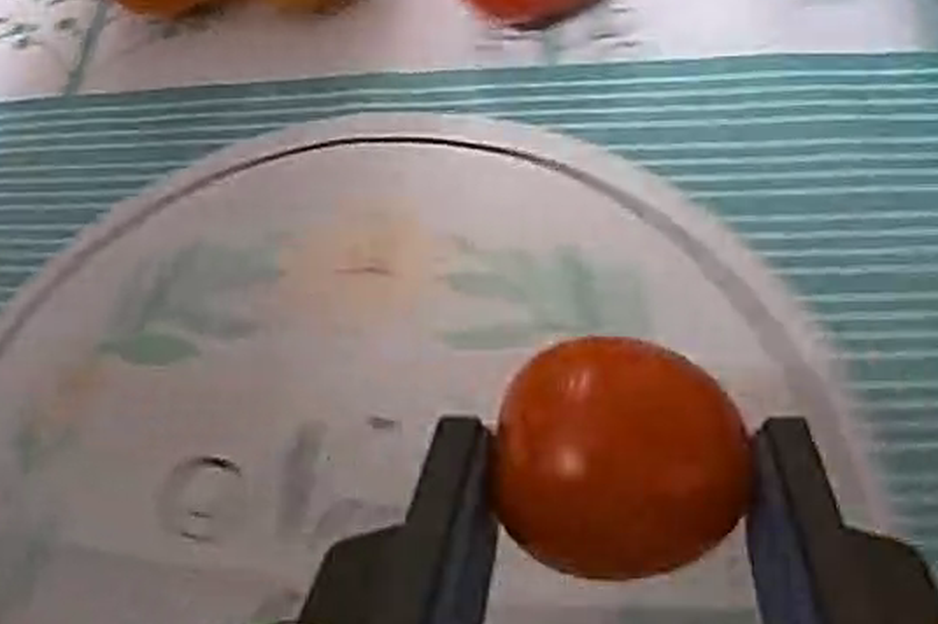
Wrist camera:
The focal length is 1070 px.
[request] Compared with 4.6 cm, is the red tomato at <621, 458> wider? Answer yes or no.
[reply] No
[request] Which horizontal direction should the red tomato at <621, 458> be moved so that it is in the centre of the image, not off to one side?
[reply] left
